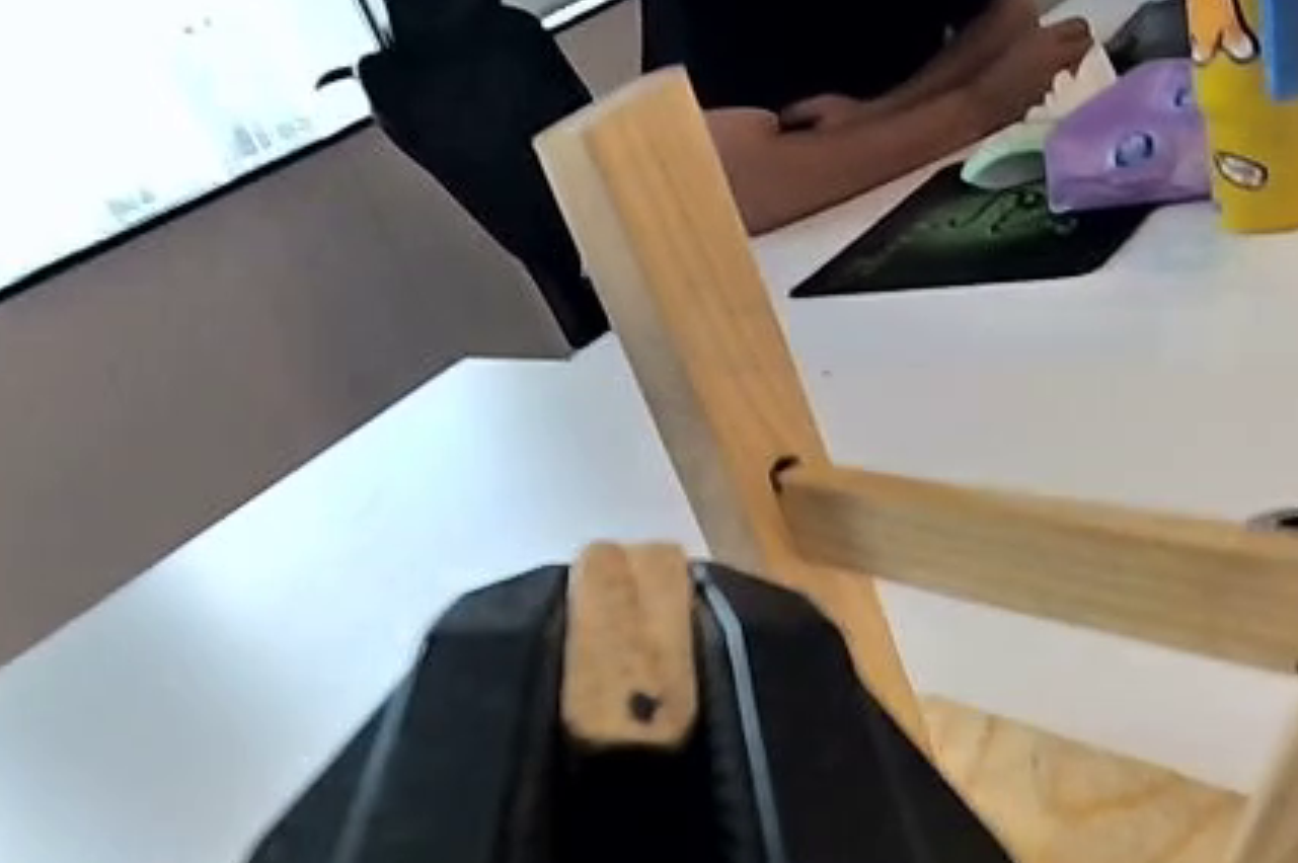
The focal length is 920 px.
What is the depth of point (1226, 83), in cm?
49.6
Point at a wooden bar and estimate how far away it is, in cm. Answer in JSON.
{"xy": [965, 533], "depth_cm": 18.4}
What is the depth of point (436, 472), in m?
0.71
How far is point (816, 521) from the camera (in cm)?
21.5
